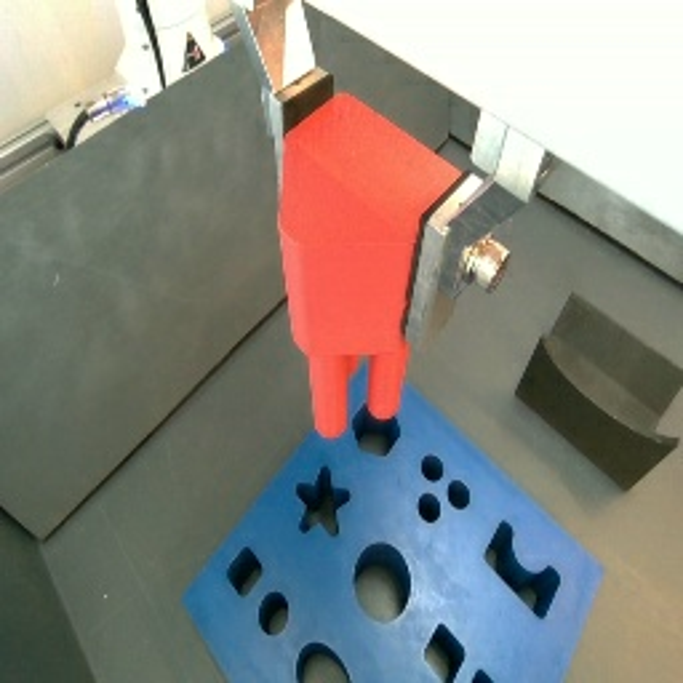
Question: Tell me the distance between the camera and the spot at 489,390. I need it in mm. Format: JSON
Answer: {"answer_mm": 439}

Question: Determine the distance from the spot at 73,534 to the spot at 177,593. I need it in mm. Format: JSON
Answer: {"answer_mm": 113}

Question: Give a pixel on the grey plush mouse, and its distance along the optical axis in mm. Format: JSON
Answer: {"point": null, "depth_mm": null}

Question: What's the camera's distance to the blue board @ 401,569? I need it in mm. Format: JSON
Answer: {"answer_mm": 335}

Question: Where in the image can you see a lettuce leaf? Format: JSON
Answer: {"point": null}

